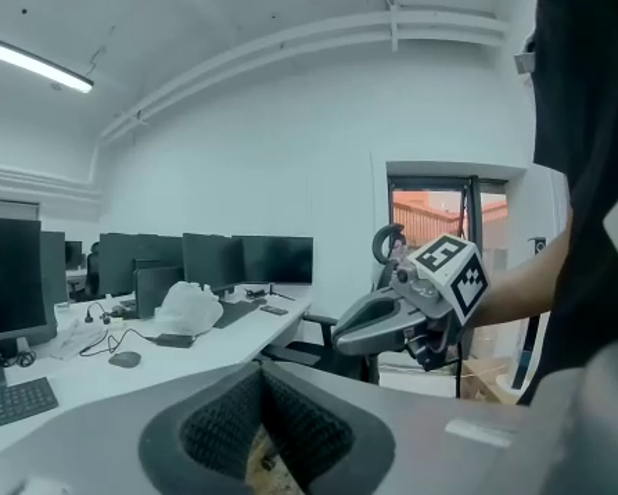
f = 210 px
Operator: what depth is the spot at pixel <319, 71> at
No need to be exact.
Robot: 1.7 metres
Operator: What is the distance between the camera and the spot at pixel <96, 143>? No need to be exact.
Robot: 2.0 metres
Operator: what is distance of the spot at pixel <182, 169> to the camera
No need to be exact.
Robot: 2.0 metres
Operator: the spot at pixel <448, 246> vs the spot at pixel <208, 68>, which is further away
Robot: the spot at pixel <208, 68>
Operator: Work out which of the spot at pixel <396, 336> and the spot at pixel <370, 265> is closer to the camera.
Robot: the spot at pixel <396, 336>
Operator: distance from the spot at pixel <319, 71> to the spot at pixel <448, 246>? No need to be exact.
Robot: 2.2 metres
